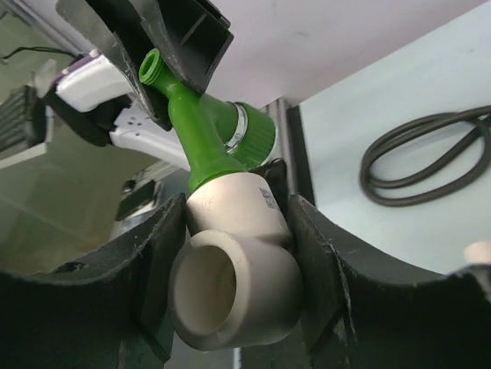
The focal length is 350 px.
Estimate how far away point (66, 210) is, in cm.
151.9
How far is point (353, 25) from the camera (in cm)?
71.2
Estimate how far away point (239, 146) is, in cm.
20.1
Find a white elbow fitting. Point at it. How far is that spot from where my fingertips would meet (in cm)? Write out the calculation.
Where the fingertips would meet: pixel (239, 198), depth ≈ 14.9 cm
White elbow fitting: pixel (262, 294), depth ≈ 9.6 cm
Ahead = object depth - fingertip depth = 9.6 - 14.9 = -5.3 cm
Right of the fingertips ≈ 0.7 cm
Down from the fingertips ≈ 2.1 cm
Straight-line distance = √(ahead² + right² + down²) = √((-5.3)² + 0.7² + 2.1²) = 5.7 cm
